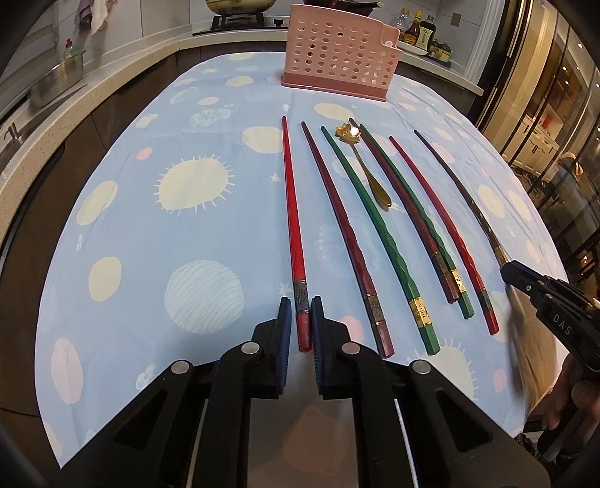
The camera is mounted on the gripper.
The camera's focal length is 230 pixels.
From the viewpoint of this photo, pixel (352, 356) is 2.9 inches away.
The distance from the camera to pixel (320, 187) is 7.2 inches.
Of pixel (398, 338) and pixel (369, 371), the lower depth value goes to pixel (369, 371).
The image puts pixel (324, 114) at a depth of 10.1 inches.
Of pixel (349, 430) and pixel (201, 120), nearest the camera position is pixel (349, 430).
Pixel (352, 356) and pixel (349, 430) sit about 2.5 inches from each other.
